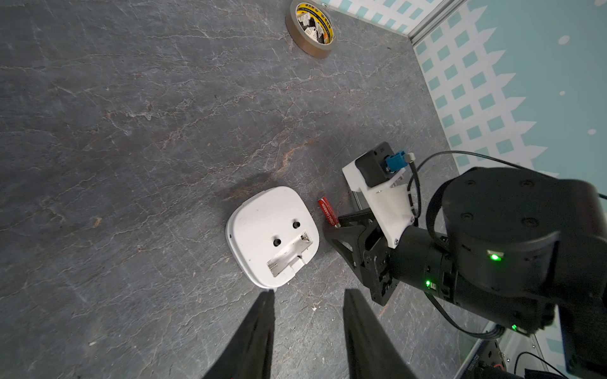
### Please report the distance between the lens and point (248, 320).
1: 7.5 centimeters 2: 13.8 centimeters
1

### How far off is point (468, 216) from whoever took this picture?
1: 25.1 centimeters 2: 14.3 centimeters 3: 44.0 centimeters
2

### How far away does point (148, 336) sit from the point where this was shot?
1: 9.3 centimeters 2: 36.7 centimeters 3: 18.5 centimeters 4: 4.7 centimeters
3

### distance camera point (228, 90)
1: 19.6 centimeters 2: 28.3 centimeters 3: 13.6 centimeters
2

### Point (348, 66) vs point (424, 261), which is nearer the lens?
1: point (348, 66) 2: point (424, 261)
2

